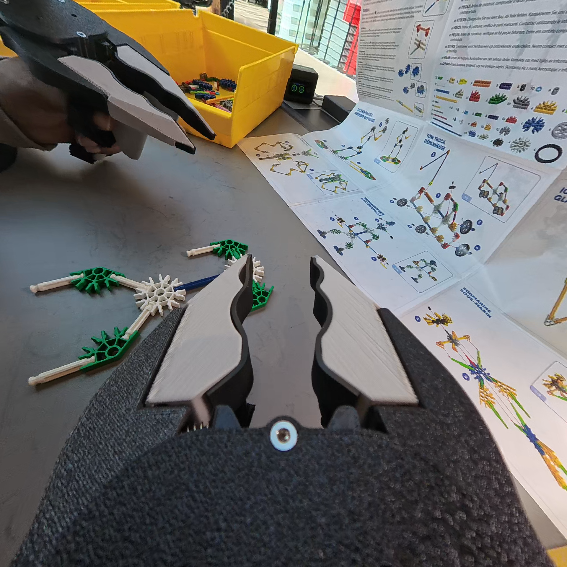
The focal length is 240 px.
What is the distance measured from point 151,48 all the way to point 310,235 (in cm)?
42.5

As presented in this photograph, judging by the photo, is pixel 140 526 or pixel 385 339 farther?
pixel 385 339

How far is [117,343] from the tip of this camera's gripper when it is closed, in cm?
13.1

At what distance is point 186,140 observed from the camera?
0.203 meters

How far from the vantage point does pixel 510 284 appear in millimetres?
269

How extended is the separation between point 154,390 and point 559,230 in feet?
1.181

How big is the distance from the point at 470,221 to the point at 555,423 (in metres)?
0.223

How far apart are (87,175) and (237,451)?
0.345 meters

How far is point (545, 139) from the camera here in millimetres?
224

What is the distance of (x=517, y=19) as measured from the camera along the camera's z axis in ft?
0.716

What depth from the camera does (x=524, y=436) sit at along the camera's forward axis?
192mm

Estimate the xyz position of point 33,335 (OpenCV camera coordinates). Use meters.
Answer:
(-0.172, 0.036, 0.164)

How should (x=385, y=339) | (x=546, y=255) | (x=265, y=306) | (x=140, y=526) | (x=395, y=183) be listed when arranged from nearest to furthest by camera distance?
(x=140, y=526)
(x=385, y=339)
(x=265, y=306)
(x=546, y=255)
(x=395, y=183)

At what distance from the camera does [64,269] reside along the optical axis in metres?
0.197

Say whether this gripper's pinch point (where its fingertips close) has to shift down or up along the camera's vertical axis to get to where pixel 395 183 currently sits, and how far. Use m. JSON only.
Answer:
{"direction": "up", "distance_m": 0.148}

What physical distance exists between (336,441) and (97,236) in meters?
0.266

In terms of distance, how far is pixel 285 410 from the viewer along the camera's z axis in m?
0.168

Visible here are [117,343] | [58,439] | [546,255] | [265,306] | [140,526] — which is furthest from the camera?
[546,255]

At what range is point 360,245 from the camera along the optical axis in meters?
0.297

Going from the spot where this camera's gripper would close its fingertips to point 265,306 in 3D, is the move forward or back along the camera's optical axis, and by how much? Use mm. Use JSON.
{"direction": "forward", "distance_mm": 64}

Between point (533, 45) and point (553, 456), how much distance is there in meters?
0.351

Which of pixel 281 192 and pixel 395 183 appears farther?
pixel 395 183

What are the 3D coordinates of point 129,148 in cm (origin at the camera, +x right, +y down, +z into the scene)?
(-14.4, -12.6, 22.2)

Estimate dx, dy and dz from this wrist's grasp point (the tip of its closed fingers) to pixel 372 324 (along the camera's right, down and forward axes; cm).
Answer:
(3.2, 2.9, -6.6)

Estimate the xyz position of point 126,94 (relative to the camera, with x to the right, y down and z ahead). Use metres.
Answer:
(-0.123, -0.148, 0.186)

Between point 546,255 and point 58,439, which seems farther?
point 546,255

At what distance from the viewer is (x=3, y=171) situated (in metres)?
0.247
